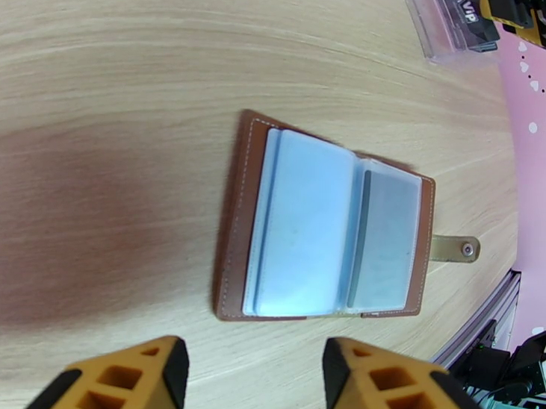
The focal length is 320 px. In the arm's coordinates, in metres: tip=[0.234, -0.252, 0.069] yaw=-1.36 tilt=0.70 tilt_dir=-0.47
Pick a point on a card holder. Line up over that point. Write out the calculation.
Card holder: pixel (347, 276)
Spot straight below the gripper: (193, 301)
Offset right in the image ≈ 0.089 m
Offset up in the image ≈ 0.005 m
Image right, in the arm's axes = (cos(yaw), sin(yaw)) = (cos(-1.36), sin(-1.36)) = (0.209, -0.978)
Image up, in the arm's axes = (-sin(yaw), cos(yaw)) = (0.978, 0.209)
Move = offset right · image right + offset up · image up = 0.089 · (0.209, -0.978) + 0.005 · (0.978, 0.209) = (0.023, -0.086) m
Target = tip + move = (0.234, -0.252) + (0.023, -0.086) = (0.257, -0.338) m
Length of the move = √(0.023² + (-0.086)²) = 0.089 m
Lined up already (within 0.02 m)? 0.089 ≥ 0.02, so no
